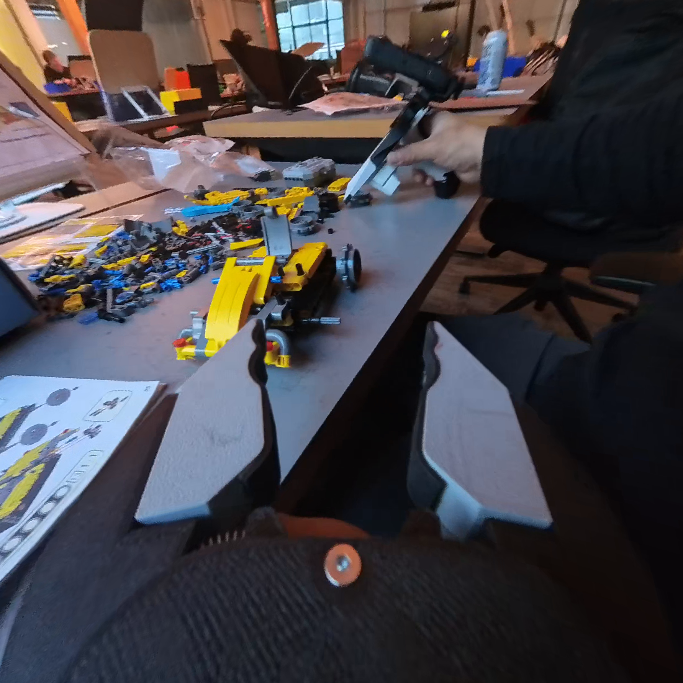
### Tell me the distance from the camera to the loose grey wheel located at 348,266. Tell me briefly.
262 millimeters.

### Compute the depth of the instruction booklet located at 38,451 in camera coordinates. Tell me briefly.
About 174 millimeters.

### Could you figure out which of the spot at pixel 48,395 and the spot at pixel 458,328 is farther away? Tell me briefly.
Looks like the spot at pixel 458,328.

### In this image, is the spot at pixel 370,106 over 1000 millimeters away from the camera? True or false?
false

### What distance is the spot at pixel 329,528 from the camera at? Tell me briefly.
Depth: 99 millimeters.

